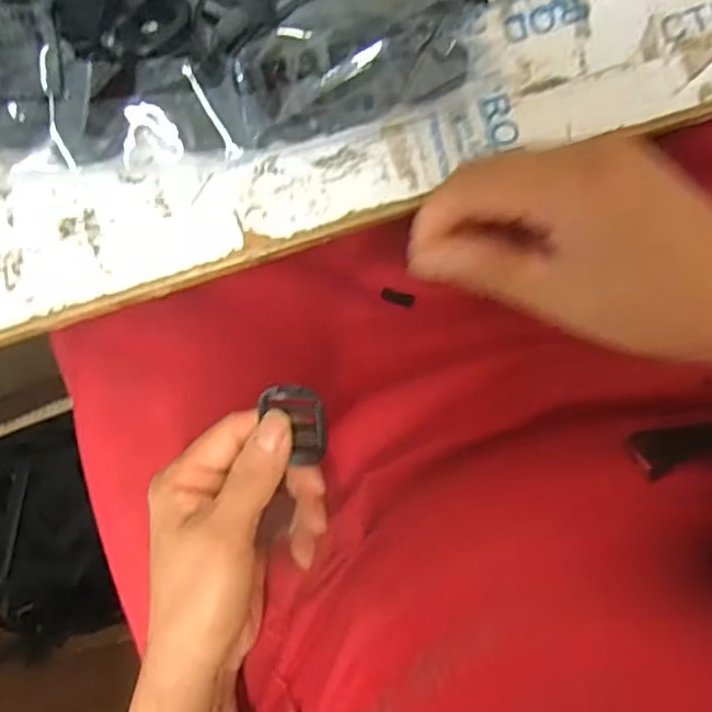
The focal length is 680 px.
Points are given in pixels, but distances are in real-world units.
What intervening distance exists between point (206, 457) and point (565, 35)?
0.873 ft

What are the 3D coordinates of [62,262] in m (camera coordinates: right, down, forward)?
(-0.151, -0.048, 0.336)

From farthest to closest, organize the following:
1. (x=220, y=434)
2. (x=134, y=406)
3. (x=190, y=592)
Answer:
(x=134, y=406) > (x=220, y=434) > (x=190, y=592)

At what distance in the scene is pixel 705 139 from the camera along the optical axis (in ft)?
1.295

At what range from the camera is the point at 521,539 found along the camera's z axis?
0.936 ft

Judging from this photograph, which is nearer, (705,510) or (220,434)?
(705,510)

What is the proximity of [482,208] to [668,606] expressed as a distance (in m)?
0.153

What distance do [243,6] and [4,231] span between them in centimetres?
16.6

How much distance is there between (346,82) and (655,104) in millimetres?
149

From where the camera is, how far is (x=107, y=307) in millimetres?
343

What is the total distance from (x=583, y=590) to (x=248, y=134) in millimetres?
242

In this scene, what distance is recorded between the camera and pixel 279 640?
1.134 feet

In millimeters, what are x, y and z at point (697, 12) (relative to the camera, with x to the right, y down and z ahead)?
(161, -163, 335)

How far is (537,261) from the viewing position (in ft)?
0.860

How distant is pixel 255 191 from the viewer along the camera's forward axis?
1.104ft

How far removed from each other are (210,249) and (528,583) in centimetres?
21.0

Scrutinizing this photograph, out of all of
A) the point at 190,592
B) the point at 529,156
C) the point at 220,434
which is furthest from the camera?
the point at 220,434

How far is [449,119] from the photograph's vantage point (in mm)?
336

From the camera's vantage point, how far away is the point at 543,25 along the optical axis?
33.5 centimetres

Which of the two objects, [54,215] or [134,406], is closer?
[54,215]

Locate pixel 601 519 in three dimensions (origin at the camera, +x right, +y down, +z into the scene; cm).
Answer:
(9.7, 6.5, 28.2)

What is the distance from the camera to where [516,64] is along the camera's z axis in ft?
1.100

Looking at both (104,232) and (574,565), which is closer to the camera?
(574,565)
